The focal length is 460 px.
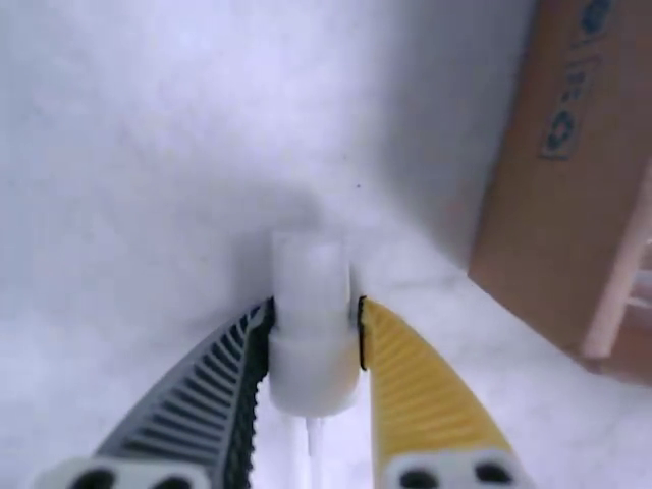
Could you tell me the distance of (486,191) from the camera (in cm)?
13.3

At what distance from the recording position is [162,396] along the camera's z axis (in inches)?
3.64

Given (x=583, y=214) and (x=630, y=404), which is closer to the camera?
(x=583, y=214)

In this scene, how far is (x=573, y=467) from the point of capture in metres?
0.146

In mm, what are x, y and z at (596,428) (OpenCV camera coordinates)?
(84, 57, 144)

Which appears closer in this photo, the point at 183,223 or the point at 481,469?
the point at 481,469

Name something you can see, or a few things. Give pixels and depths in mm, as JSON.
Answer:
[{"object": "cardboard box", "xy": [572, 204], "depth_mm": 90}]

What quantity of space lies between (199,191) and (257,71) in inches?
1.42

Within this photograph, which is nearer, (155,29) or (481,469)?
(481,469)

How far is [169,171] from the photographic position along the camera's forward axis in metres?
0.127

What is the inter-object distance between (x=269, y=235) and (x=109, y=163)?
4.7 centimetres

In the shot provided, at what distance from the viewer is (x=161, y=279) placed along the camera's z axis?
0.428 ft

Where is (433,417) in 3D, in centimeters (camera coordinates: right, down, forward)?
(2.1, 3.4, 9.0)

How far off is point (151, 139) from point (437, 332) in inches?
3.87

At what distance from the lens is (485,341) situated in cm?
13.8

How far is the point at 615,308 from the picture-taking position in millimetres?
75

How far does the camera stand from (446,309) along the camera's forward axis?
13.7 cm

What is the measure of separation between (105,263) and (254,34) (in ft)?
0.246
